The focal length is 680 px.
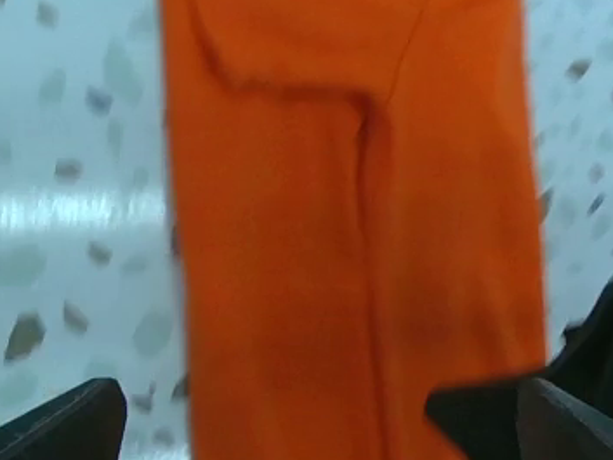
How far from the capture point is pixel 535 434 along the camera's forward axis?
0.130 metres

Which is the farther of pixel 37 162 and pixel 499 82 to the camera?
pixel 499 82

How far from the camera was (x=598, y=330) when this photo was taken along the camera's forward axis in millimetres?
178

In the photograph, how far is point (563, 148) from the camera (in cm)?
40.7

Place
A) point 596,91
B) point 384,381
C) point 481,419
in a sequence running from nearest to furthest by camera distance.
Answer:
point 481,419, point 384,381, point 596,91

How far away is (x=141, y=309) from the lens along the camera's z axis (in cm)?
28.8

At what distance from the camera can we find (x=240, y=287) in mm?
302

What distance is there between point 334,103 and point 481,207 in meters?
0.104

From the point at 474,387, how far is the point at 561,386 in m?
0.048

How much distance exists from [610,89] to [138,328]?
0.330 meters

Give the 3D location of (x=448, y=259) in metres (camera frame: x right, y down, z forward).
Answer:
(0.076, 0.016, 0.358)

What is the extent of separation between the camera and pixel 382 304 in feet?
1.096

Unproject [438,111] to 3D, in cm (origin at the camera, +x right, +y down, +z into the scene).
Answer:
(7.1, -6.3, 36.3)

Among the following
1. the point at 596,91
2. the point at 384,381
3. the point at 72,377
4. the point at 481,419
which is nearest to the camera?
the point at 481,419

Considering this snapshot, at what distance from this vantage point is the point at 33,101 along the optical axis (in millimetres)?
277

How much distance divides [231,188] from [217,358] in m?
0.075

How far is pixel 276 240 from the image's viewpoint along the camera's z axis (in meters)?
0.312

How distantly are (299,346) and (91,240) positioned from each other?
0.334 ft

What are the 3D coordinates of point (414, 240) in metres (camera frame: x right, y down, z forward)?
(0.056, 0.006, 0.349)

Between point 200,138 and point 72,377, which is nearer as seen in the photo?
point 72,377

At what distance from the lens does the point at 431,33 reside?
364mm

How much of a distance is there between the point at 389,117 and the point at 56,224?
6.60 inches

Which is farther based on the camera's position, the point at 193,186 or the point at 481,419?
the point at 193,186
